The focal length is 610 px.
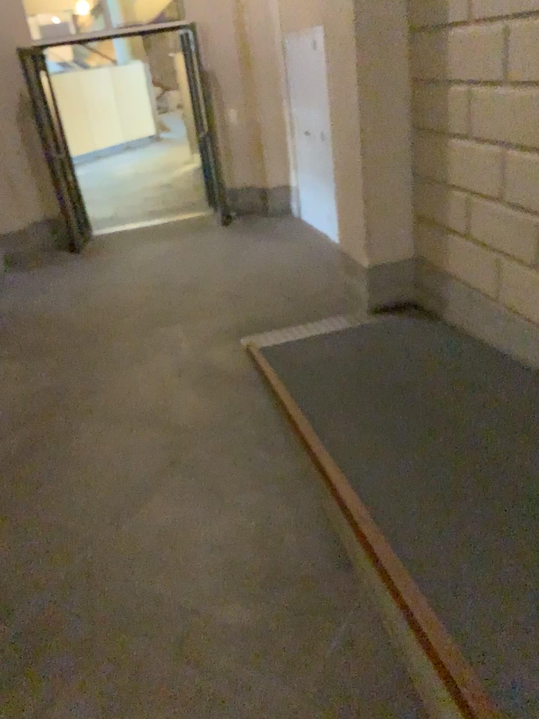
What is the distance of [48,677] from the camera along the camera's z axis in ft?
6.65

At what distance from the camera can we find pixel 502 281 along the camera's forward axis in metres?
3.21

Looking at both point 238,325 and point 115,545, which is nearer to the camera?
point 115,545

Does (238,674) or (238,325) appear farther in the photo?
(238,325)

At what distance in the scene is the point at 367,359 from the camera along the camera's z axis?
3555mm

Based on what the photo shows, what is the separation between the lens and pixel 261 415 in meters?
3.30

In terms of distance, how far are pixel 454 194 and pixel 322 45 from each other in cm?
139

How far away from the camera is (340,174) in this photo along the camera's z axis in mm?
4094

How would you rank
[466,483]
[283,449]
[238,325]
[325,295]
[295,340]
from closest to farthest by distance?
[466,483], [283,449], [295,340], [238,325], [325,295]

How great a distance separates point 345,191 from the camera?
411 cm

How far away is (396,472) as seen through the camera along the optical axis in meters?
2.42

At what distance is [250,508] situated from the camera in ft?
8.67

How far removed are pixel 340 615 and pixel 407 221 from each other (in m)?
2.88

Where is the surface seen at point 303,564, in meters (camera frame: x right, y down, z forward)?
(0.13, 0.81, 2.30)

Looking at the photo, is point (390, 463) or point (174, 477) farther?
point (174, 477)

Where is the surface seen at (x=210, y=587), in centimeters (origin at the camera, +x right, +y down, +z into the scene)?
(-22, 88, 227)

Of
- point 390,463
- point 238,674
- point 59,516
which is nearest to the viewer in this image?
point 238,674

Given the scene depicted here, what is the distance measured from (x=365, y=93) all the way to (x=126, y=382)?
92.5 inches

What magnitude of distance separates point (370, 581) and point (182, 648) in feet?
2.23

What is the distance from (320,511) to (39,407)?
6.68ft

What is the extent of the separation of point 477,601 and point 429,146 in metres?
2.77

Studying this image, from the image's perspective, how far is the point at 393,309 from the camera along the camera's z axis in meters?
4.35

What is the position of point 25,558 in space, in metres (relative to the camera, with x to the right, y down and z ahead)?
(-1.02, 0.87, 2.54)
